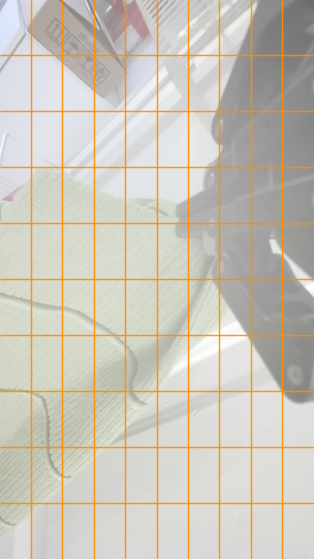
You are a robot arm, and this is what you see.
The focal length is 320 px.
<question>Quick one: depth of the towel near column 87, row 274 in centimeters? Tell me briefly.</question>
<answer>Around 17.4cm.</answer>
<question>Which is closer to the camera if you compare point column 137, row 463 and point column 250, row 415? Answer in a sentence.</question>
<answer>Point column 250, row 415 is in front.</answer>
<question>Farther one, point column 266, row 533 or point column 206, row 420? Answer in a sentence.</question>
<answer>That's point column 206, row 420.</answer>
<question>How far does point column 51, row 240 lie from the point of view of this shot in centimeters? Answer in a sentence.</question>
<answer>The camera is 16.4cm from point column 51, row 240.</answer>
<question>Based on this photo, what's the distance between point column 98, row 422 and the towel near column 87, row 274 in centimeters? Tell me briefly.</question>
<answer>roughly 8.6cm</answer>
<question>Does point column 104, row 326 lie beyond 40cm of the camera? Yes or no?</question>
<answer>no</answer>
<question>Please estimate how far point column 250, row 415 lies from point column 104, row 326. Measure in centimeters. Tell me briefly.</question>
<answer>Best guess: 12.2cm.</answer>
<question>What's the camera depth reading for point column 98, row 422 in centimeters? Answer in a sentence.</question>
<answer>I'd say 18.5cm.</answer>
